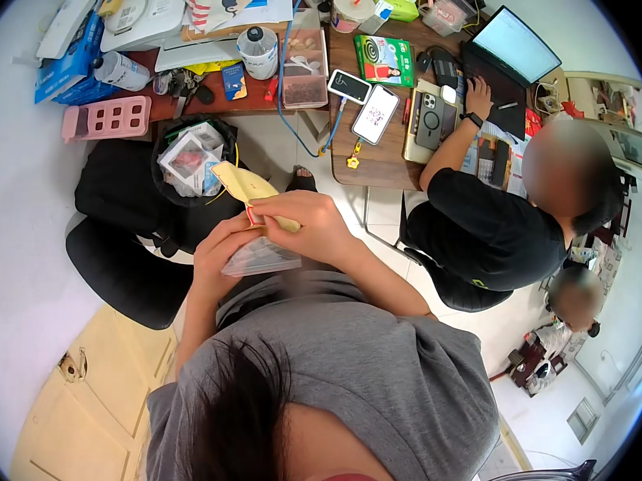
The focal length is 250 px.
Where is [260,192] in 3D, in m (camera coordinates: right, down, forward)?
(-0.088, -0.071, 0.350)

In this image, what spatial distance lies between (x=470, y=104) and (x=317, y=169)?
106.0 centimetres

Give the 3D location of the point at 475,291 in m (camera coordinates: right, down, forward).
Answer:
(0.639, 0.201, 0.847)

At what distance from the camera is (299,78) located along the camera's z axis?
55.1 cm

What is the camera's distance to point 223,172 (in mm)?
304

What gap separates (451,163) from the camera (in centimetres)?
59.2

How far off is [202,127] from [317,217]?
17.43 inches

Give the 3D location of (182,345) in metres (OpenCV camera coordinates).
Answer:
(-0.221, 0.170, 0.323)

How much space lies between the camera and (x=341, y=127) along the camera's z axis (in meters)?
0.573

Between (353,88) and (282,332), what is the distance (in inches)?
22.21

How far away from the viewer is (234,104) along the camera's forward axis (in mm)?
554

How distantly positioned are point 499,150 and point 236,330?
0.943m

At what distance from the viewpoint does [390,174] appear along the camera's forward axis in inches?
25.29

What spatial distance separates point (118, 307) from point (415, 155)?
37.72 inches

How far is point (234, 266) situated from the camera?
0.274 m

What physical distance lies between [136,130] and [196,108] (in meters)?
0.204

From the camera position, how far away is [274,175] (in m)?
1.276

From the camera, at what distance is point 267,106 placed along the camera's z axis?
0.575m
